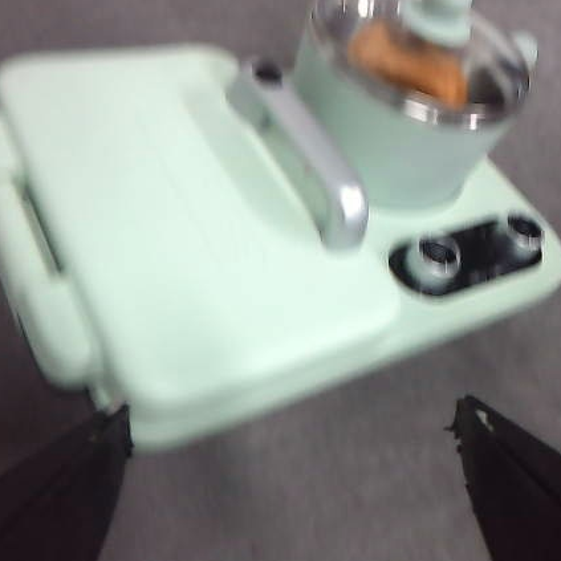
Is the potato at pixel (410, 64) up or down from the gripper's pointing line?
In the gripper's own frame, the vertical direction toward the potato at pixel (410, 64) is up.
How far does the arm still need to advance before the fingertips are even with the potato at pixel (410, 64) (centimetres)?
31.6 centimetres along the approach axis.
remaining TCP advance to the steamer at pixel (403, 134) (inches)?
Roughly 10.7 inches.
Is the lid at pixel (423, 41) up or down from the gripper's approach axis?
For pointing at the lid at pixel (423, 41), the required vertical shift in gripper coordinates is up.
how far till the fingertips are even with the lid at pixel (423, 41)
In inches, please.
12.6 inches ahead.
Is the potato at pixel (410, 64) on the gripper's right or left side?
Looks like right.
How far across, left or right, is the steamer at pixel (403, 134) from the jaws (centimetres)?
Around 6.6 centimetres to the right.
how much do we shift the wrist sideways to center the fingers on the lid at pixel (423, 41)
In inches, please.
Roughly 3.3 inches to the right for the lid at pixel (423, 41).
